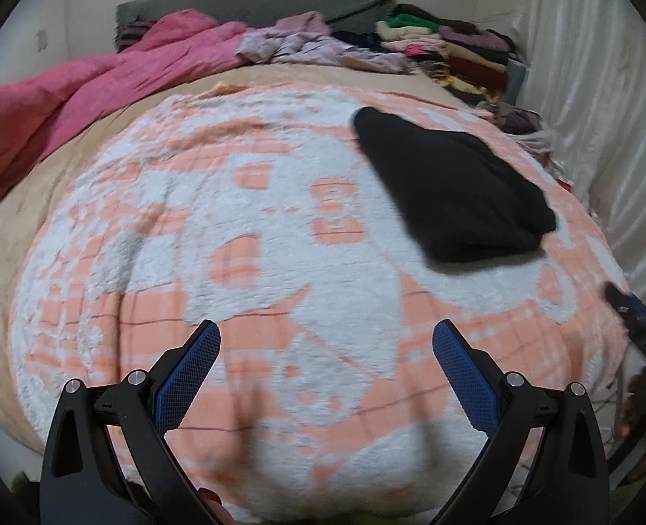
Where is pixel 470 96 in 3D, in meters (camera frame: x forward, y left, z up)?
(1.287, -0.984, 1.092)

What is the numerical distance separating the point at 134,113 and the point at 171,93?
14.1 cm

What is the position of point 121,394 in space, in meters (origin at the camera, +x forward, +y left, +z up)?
(0.054, 0.061, -0.041)

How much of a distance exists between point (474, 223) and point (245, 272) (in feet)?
0.65

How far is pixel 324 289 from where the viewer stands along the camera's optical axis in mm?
197

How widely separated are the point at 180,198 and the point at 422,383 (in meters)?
0.29

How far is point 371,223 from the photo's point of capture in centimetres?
25.1

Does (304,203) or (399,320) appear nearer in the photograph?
(399,320)

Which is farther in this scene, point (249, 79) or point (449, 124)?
point (249, 79)

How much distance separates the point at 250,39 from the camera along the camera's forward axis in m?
0.69

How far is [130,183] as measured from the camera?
25.4 cm

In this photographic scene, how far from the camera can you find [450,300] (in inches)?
7.95

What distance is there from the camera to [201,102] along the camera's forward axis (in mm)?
411

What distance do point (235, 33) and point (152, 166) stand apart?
1.37 metres

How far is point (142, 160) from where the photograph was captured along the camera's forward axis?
0.895 feet

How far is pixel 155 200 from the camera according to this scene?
0.24 m

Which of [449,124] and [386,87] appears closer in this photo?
[449,124]

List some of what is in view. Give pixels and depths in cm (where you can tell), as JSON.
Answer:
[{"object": "folded black garment", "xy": [453, 193], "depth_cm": 21.1}, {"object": "orange-and-white fleece blanket", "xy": [249, 218], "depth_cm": 23.9}, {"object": "pink quilt", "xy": [90, 91]}, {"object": "grey headboard", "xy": [257, 1]}]
